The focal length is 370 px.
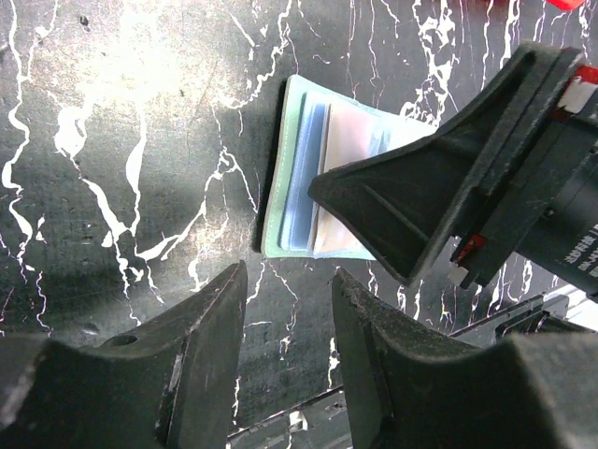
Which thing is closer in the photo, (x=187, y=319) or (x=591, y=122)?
(x=187, y=319)

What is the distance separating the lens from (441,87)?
0.286 m

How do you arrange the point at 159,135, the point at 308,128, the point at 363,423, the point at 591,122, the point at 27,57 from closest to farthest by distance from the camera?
the point at 363,423, the point at 591,122, the point at 27,57, the point at 159,135, the point at 308,128

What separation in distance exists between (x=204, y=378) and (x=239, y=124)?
0.475 feet

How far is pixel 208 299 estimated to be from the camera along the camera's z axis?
103 millimetres

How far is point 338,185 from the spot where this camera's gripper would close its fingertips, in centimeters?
6.4

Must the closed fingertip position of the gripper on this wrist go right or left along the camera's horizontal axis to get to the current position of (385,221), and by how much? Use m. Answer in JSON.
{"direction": "right", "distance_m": 0.046}

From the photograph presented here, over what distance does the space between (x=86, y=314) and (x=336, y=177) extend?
0.454ft

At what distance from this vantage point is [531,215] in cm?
13.5

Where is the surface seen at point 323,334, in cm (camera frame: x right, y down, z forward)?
(2.3, 7.7, 26.2)

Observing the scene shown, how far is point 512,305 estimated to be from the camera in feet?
1.450

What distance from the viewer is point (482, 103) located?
0.429 feet

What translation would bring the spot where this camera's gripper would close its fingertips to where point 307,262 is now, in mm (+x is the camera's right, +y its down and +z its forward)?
(12, 4, 92)

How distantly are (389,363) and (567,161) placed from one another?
11.2 cm

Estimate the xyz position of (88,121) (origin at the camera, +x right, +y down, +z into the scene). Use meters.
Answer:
(-0.087, -0.045, 0.155)

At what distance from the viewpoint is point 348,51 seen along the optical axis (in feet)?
0.747

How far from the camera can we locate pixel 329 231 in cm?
22.7

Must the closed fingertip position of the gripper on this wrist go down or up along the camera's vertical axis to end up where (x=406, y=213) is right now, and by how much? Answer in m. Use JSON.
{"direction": "up", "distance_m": 0.025}

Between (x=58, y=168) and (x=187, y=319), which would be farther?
(x=58, y=168)

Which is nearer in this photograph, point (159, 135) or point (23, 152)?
point (23, 152)

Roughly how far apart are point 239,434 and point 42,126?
20.8 cm

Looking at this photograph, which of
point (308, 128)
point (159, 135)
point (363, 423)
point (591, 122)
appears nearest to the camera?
point (363, 423)

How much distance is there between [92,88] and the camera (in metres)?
0.154

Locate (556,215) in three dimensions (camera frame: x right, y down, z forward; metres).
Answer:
(0.102, -0.004, 0.140)

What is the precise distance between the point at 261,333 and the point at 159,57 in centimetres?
16.3

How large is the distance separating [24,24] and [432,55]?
253 mm

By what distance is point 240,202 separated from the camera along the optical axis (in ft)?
0.671
